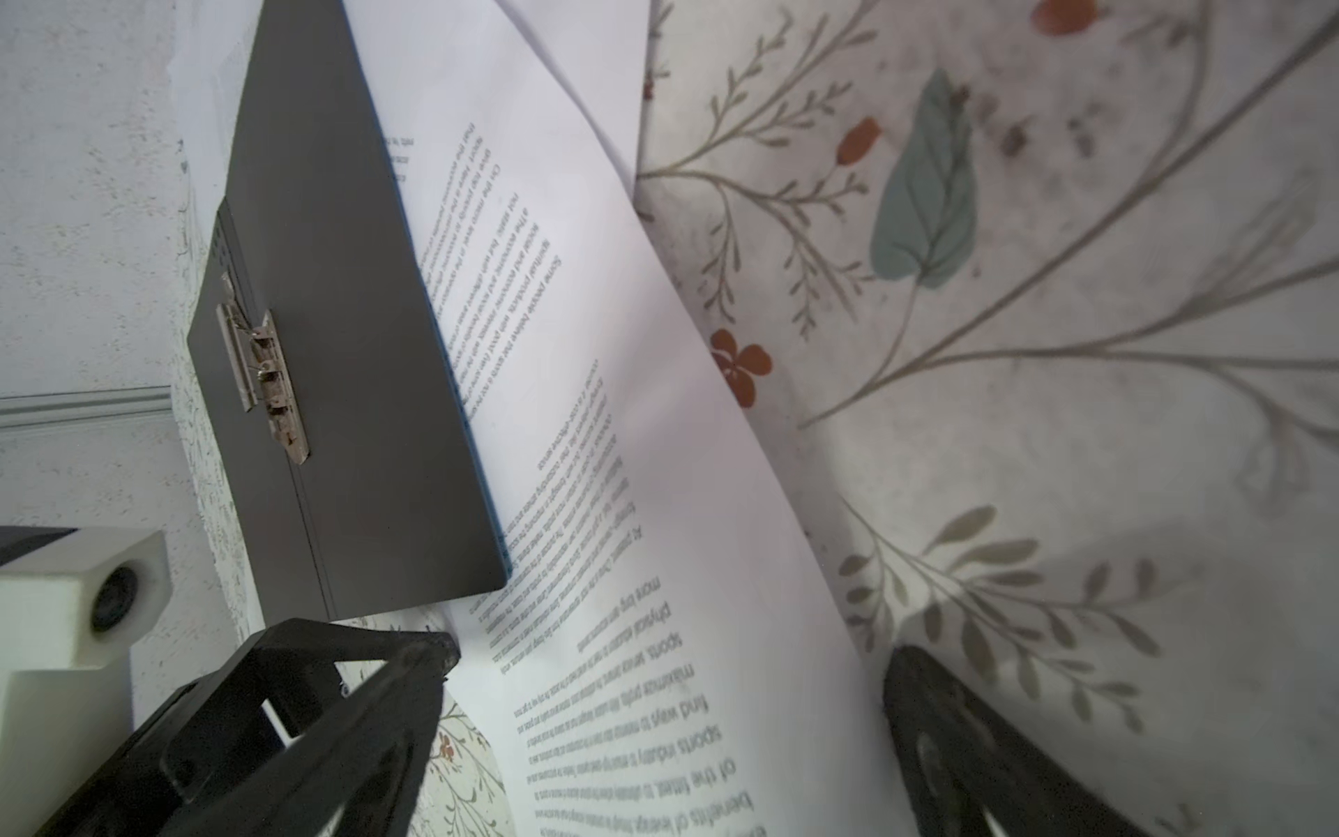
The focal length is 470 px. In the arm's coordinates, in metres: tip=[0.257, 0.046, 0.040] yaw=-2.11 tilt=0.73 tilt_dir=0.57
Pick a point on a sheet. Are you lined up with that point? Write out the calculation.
Sheet: at (657, 655)
Going straight down, the gripper lands at: (737, 603)
Offset right in the image ≈ -0.027 m
Offset up in the image ≈ -0.025 m
Image right, in the arm's axes = (cos(yaw), sin(yaw)) = (cos(-2.11), sin(-2.11)) = (-0.513, -0.858)
Image up, in the arm's axes = (-sin(yaw), cos(yaw)) = (0.858, -0.513)
Move = offset right × image right + offset up × image up = -0.027 × (-0.513, -0.858) + (-0.025) × (0.858, -0.513) = (-0.008, 0.036) m
Goal = tip + move = (0.257, 0.046) + (-0.008, 0.036) = (0.249, 0.082) m
Distance to move = √((-0.008)² + 0.036²) = 0.037 m
Lined up (within 0.02 m)? 0.037 ≥ 0.02, so no
